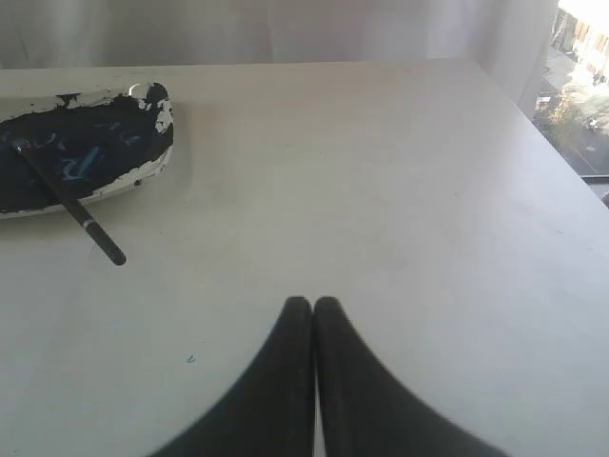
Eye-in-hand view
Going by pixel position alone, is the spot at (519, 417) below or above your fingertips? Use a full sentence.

In the image, the spot at (519, 417) is below the fingertips.

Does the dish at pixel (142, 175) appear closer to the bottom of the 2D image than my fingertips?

No.

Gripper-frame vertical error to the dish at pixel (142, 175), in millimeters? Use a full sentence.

For the arm to point straight at the dish at pixel (142, 175), its up/down shift in the gripper's own frame is 47 mm down.

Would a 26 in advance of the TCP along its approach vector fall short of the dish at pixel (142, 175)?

No

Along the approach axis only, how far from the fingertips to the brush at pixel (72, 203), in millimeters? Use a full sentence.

The gripper's remaining advance to be level with the brush at pixel (72, 203) is 274 mm.

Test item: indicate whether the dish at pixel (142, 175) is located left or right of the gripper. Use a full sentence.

To center on the dish at pixel (142, 175), the arm must translate left.

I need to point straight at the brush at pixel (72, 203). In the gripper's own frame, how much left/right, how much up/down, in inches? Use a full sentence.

The alignment correction needed for the brush at pixel (72, 203) in gripper coordinates is 7.6 in left and 2.4 in down.

